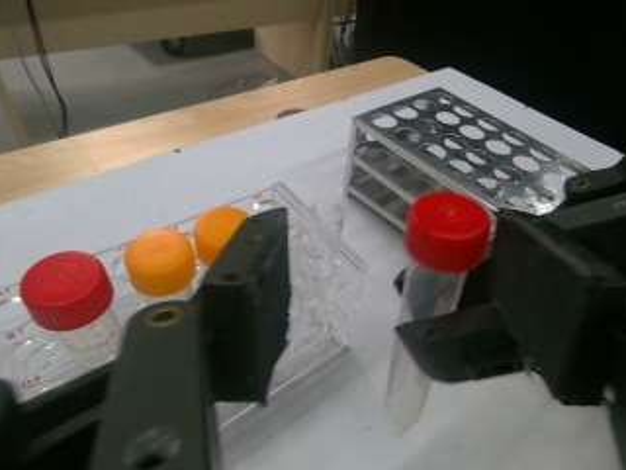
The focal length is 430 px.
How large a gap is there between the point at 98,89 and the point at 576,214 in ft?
6.882

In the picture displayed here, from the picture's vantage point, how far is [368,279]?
296 mm

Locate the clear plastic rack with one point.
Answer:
(325, 259)

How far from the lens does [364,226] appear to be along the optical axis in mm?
336

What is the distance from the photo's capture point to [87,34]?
53.13 inches

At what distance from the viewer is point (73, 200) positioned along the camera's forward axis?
335mm

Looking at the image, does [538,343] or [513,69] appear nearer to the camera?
[538,343]

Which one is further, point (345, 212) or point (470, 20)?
point (470, 20)

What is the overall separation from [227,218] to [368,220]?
203mm

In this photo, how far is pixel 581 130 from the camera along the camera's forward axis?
97.1 centimetres

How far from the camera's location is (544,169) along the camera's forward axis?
27.5cm

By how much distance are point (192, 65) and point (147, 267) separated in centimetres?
221.8

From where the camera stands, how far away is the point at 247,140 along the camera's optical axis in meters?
0.410

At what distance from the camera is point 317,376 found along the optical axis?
0.241 m

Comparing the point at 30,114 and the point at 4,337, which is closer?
the point at 4,337

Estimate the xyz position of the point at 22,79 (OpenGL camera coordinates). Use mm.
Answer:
(-1190, 641, -1841)

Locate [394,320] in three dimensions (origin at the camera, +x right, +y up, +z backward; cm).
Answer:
(5.3, -5.5, -27.2)

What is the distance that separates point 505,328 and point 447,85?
493 mm
